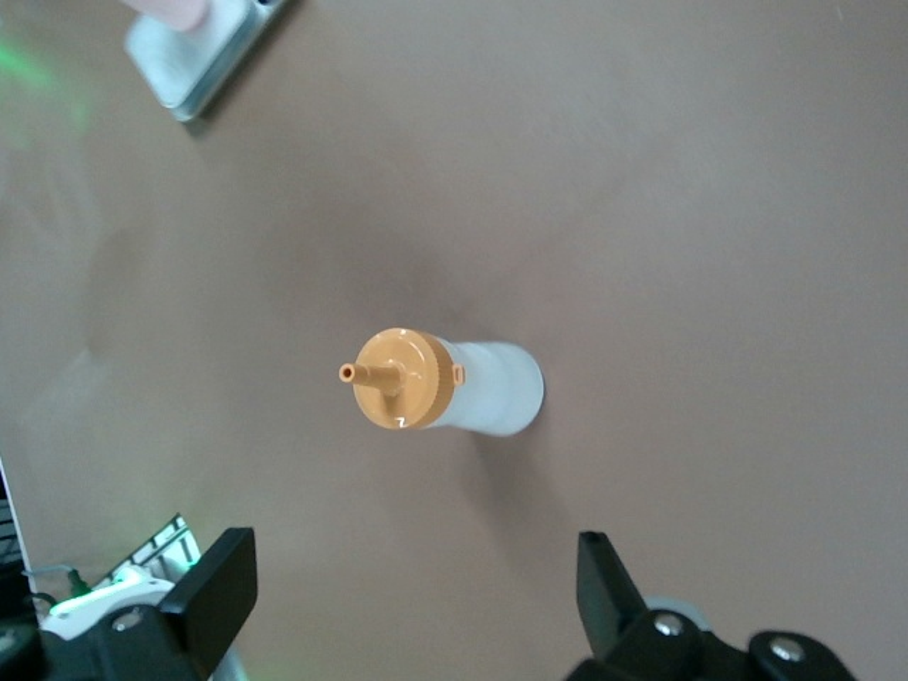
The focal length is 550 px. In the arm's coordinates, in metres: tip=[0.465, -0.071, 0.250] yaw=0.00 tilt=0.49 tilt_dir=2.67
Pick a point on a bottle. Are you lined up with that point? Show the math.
Bottle: pixel (414, 379)
Where the gripper would land: (592, 457)
Error right in the picture ≈ -0.056 m
Error up in the picture ≈ 0.053 m
Picture right, in the arm's axes = (cos(yaw), sin(yaw)) = (cos(0.00), sin(0.00)) = (1.000, 0.000)
Picture up, in the arm's axes = (-sin(yaw), cos(yaw)) = (0.000, 1.000)
Move = error right * picture right + error up * picture up = -0.056 * (1.000, 0.000) + 0.053 * (0.000, 1.000) = (-0.056, 0.053) m
New position = tip + move = (0.465, -0.071) + (-0.056, 0.053) = (0.409, -0.018) m
Length of the move = sqrt((-0.056)^2 + 0.053^2) = 0.077 m
Lined up (within 0.02 m)? 0.077 >= 0.02, so no
